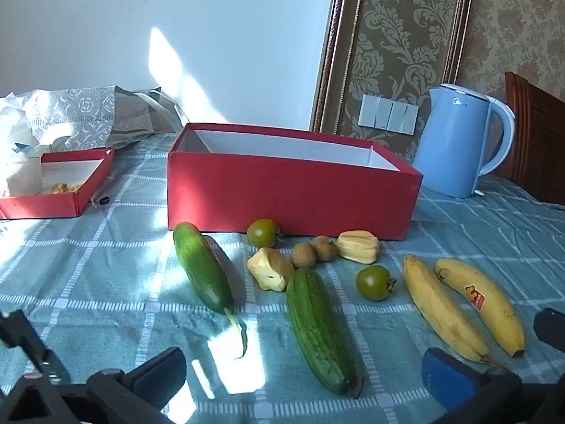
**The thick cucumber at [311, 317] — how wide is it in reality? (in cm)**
3.3 cm

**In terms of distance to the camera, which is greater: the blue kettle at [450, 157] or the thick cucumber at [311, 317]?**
The blue kettle

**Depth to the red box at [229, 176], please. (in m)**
0.376 m

